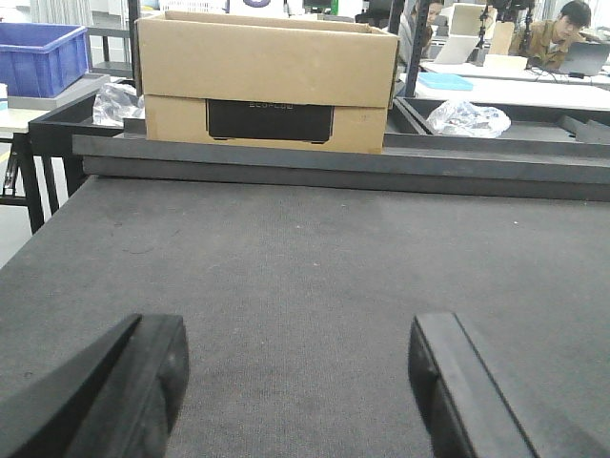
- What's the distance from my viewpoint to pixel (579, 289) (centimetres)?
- Pixel (579, 289) is at a depth of 68.1 centimetres.
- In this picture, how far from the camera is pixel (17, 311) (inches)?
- Pixel (17, 311) is at a depth of 22.1 inches.
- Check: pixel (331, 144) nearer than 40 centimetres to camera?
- no
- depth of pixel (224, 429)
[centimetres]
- From where the picture was taken, pixel (224, 429) is about 43.1 centimetres away.
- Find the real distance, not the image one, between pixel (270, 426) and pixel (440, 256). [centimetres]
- The actual distance between pixel (270, 426) and pixel (440, 256) is close to 40.9 centimetres.
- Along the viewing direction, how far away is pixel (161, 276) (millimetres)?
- Seen from the camera, pixel (161, 276) lies at a depth of 640 millimetres.
